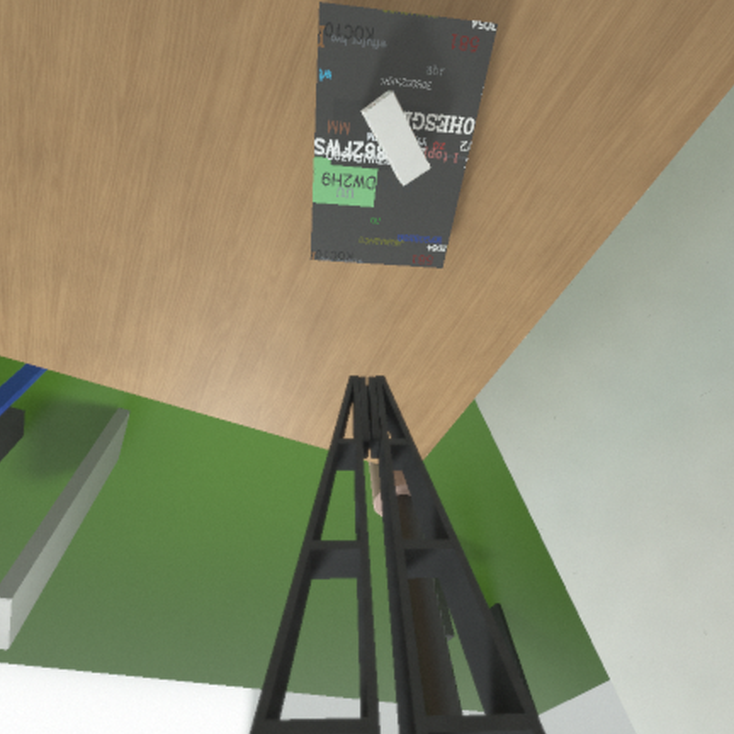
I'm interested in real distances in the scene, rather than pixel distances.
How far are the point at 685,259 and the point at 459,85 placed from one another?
51.3 centimetres

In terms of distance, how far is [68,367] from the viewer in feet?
1.498

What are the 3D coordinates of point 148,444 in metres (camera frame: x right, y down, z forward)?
(-1.042, 0.355, 1.800)

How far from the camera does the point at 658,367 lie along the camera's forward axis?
1.937ft

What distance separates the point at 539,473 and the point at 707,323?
13.71 inches

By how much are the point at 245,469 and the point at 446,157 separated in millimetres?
1909

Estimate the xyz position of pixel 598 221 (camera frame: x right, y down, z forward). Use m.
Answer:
(0.245, -0.157, 0.406)

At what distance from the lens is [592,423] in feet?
2.173

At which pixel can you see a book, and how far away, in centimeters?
[350, 153], 31.8 centimeters

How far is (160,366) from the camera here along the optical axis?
0.467 metres

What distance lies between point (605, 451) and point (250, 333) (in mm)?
566

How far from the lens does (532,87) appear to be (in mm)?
324

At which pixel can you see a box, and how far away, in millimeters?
[396,138], 287 millimeters

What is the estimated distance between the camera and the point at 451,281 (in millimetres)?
433

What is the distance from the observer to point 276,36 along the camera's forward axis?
284mm

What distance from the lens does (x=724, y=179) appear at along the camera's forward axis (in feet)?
1.888
